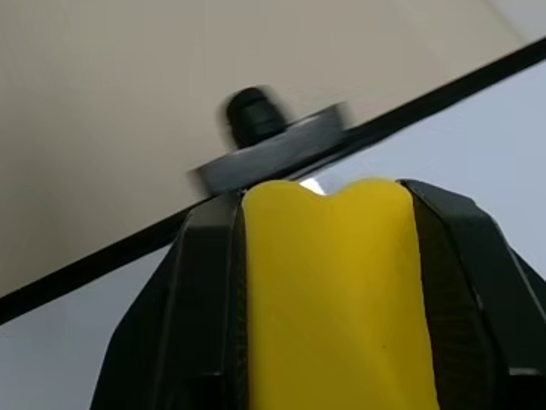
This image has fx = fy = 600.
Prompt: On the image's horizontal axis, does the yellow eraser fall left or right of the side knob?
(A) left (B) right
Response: B

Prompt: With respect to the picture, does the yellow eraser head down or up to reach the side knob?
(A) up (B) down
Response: A

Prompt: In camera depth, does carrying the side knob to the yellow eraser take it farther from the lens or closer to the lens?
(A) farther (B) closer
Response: B

